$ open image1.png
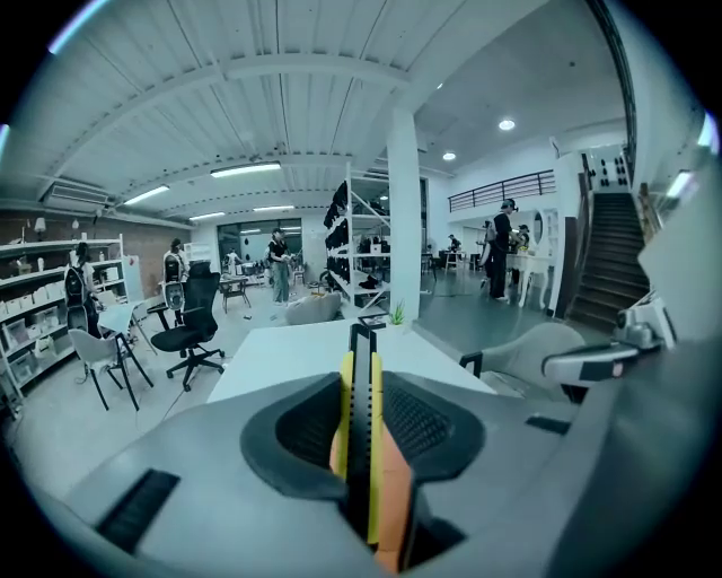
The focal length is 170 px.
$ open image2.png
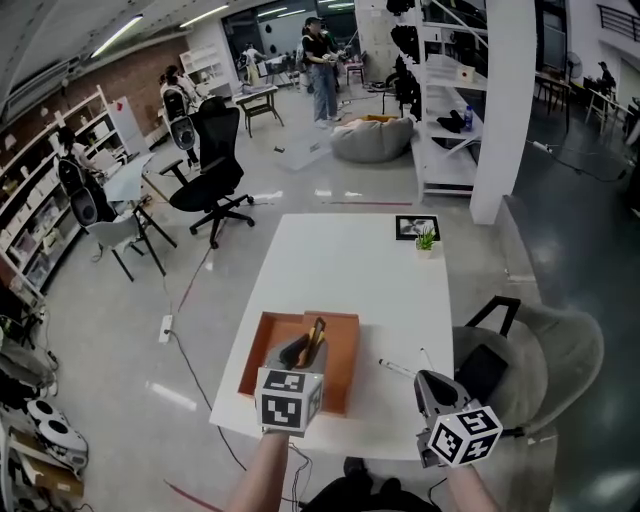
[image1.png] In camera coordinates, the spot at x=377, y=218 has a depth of 1.8 metres.
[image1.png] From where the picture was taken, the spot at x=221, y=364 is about 1.5 metres away.
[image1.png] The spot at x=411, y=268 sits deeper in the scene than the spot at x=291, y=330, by 1.1 metres.
